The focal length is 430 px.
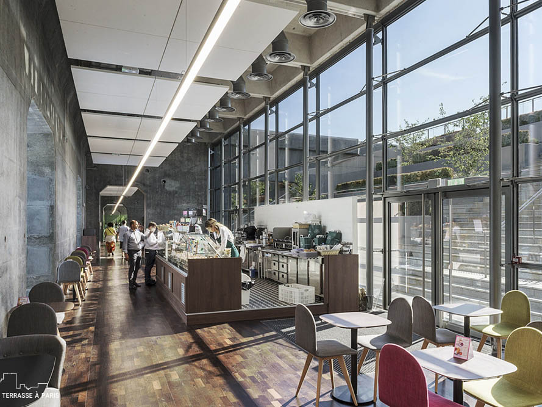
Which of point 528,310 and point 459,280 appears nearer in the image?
point 528,310

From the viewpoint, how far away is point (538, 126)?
516cm

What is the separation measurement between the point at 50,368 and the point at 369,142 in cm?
652

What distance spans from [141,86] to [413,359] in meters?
6.63

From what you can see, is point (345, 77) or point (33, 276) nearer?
point (33, 276)

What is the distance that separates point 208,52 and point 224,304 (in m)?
4.12

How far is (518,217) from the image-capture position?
5.32 metres

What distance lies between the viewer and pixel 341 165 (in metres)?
9.13

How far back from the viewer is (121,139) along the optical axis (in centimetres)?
1199

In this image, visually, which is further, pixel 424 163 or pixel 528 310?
pixel 424 163

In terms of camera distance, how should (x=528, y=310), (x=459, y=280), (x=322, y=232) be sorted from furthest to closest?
(x=322, y=232), (x=459, y=280), (x=528, y=310)

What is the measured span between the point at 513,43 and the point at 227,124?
42.9ft

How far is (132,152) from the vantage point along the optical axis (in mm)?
14041

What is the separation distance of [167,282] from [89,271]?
4425 mm

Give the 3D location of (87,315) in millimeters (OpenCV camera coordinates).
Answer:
(-3045, 1863, 7194)

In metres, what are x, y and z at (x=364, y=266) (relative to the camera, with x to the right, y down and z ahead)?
(1.79, 1.20, 8.19)

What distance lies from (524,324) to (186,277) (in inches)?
180

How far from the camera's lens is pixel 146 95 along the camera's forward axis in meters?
8.03

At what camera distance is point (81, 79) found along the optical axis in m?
7.20

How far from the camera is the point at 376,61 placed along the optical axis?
801 cm

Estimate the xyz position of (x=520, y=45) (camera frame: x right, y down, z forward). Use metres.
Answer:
(3.14, -1.98, 5.33)

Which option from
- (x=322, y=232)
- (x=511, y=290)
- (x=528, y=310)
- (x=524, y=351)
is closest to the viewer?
(x=524, y=351)

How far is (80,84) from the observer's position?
7.47 metres
